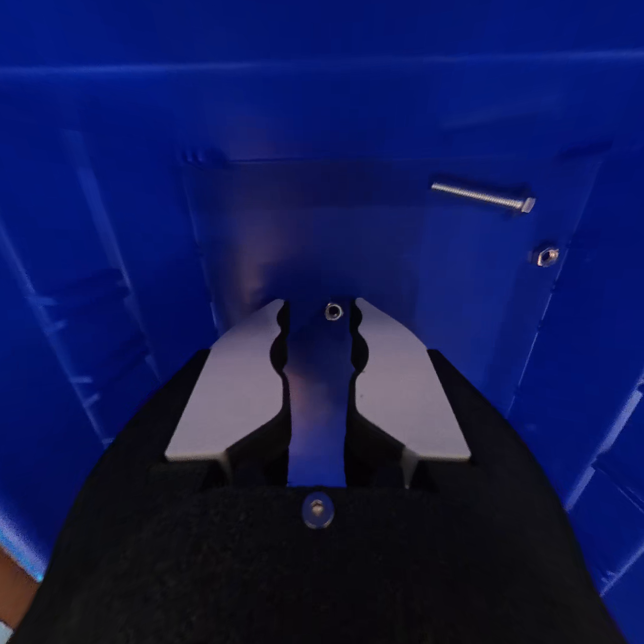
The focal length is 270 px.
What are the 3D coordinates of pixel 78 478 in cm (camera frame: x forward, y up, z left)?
(7.6, -4.4, 6.8)

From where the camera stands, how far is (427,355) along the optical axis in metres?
0.091

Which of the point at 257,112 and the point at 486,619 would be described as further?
the point at 257,112

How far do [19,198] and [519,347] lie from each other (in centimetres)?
21.3

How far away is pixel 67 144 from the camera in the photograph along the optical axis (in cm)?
6.9

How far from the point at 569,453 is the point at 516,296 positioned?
0.086 meters

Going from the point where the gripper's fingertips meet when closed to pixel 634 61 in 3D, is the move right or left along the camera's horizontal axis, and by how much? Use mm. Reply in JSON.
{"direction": "right", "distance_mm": 58}

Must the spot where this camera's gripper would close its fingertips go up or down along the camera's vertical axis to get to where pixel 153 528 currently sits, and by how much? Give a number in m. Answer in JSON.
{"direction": "down", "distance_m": 0.045}

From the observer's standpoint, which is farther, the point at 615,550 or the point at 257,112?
the point at 615,550

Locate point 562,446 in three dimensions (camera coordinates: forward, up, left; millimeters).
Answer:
(145, -67, -129)

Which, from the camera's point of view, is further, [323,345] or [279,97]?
[323,345]

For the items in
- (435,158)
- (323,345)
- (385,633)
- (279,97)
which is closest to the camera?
(385,633)

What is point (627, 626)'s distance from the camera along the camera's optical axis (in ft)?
0.399

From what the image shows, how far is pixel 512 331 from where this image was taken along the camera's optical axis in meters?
0.154

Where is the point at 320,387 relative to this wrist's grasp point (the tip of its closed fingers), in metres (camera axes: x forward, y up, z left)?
(0.028, -0.051, 0.000)

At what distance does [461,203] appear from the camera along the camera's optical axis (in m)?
0.126

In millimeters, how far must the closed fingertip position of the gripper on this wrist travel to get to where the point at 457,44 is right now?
106

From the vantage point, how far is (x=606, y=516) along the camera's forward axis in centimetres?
12.6

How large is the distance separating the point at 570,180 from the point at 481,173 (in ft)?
0.133

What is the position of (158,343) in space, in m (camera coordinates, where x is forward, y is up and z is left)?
(0.107, -0.009, 0.065)

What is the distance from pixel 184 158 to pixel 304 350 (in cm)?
10.6

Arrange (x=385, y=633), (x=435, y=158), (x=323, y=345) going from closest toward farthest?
(x=385, y=633) < (x=435, y=158) < (x=323, y=345)

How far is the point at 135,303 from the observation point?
9.4cm

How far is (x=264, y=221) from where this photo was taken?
128 millimetres

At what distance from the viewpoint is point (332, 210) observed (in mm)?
126

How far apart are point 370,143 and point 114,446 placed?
4.77 inches

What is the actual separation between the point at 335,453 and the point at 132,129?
203 mm
